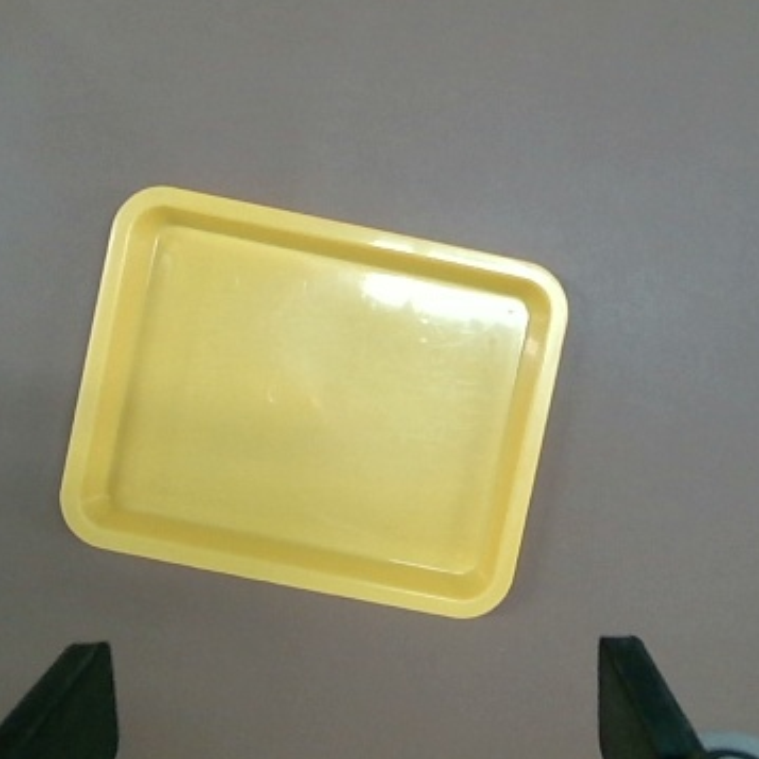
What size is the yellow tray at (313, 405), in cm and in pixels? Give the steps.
True size ≈ 32.9 cm
Edges: (88, 358), (538, 448)
Apparent size = √((538 − 88)² + (448 − 358)²) = 459 px
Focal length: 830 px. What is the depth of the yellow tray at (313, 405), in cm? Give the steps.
Depth = focal length × true size / apparent size = 830 × 32.9 / 459 = 59.5 cm
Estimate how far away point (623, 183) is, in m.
0.616
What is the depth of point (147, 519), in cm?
60.8
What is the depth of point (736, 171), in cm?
61.7
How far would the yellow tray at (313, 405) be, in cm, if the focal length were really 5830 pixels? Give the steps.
Depth = focal length × true size / apparent size = 5830 × 32.9 / 459 = 417.9 cm
